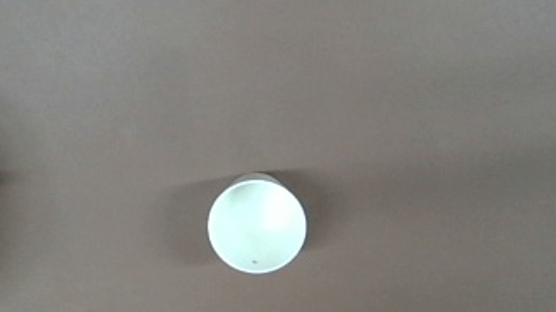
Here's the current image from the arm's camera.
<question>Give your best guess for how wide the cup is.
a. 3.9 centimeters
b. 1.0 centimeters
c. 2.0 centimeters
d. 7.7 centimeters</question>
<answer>d</answer>
